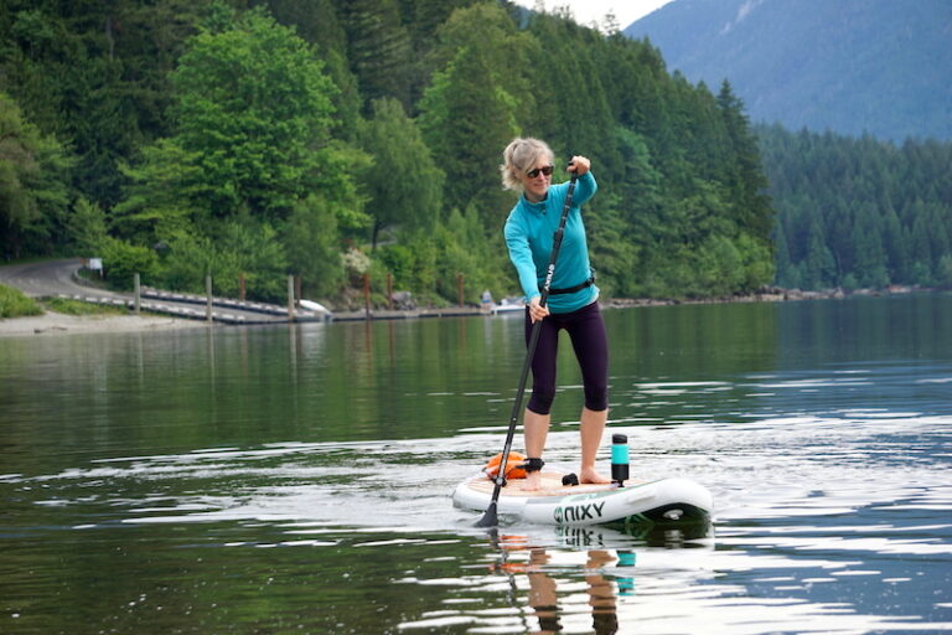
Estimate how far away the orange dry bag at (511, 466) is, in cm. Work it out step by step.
Endpoints: (483, 469), (524, 468)
Actual span: about 36.6 cm
Span in pixels = sqrt((524 - 483)^2 + (469 - 468)^2) = 41 px
Focal length: about 1650 px
Distance from the camera = focal length * actual span / span in pixels = 1650 * 36.6 / 41 = 1472.9 cm
